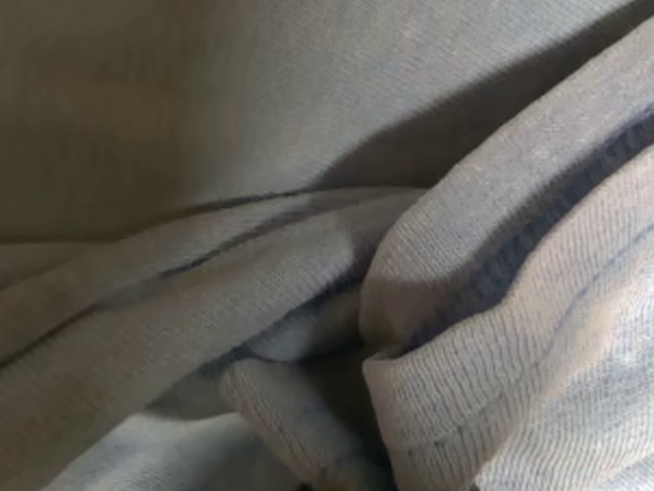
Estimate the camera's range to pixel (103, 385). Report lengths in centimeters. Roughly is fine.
Roughly 10 cm
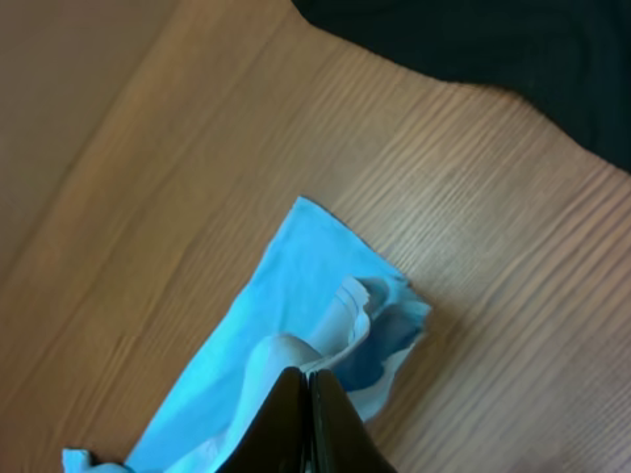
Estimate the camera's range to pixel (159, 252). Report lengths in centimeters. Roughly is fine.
Roughly 53 cm
